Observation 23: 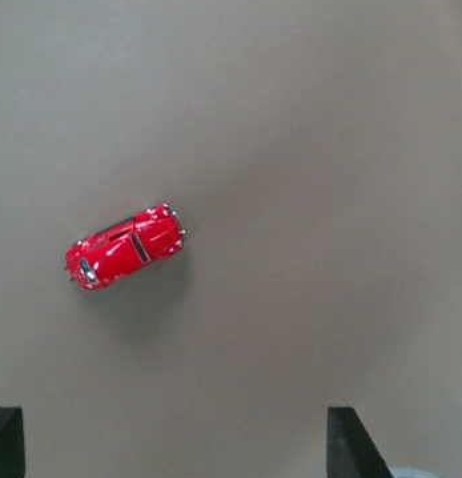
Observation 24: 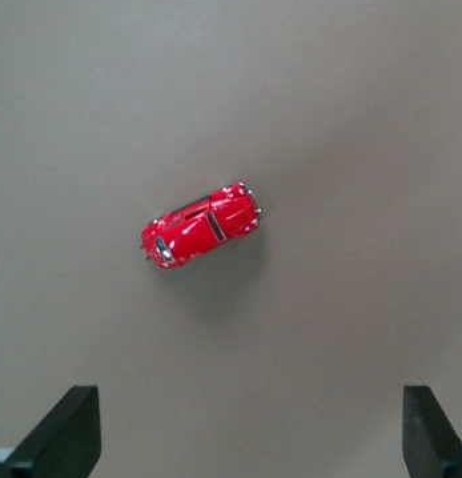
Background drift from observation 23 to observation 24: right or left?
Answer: right
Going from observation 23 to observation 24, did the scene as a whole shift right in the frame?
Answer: yes
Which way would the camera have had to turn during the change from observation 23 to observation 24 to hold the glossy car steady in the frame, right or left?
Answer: right
